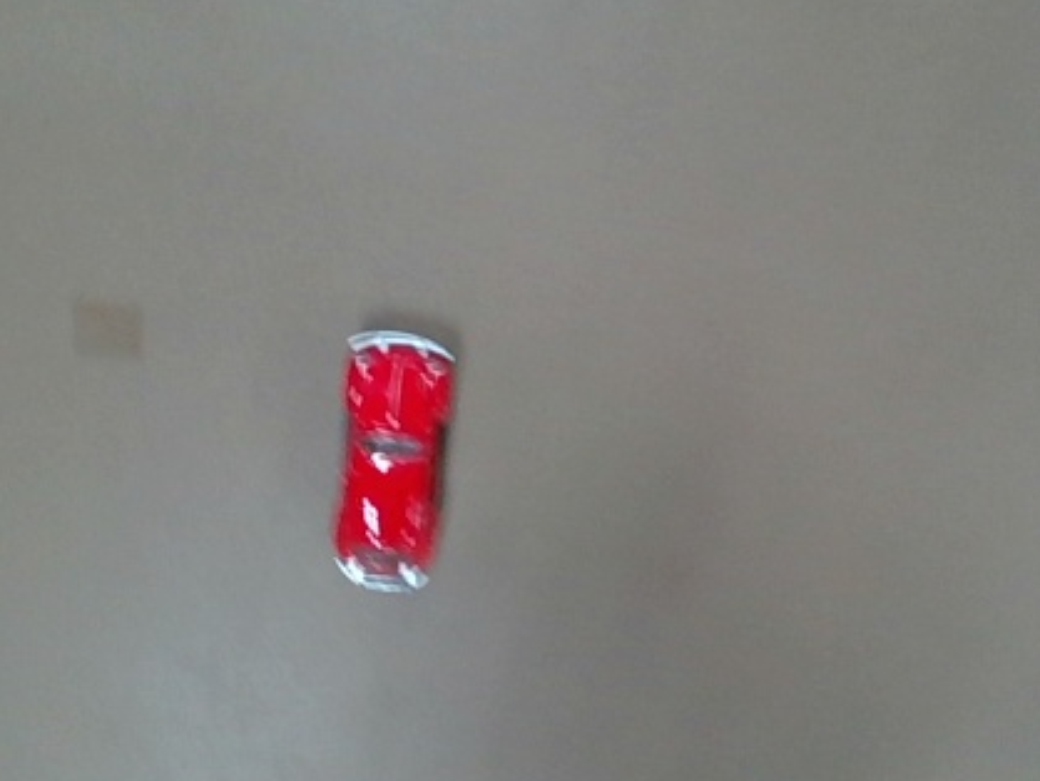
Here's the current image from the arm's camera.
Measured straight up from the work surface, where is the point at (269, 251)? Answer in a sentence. It's 0 centimetres up.
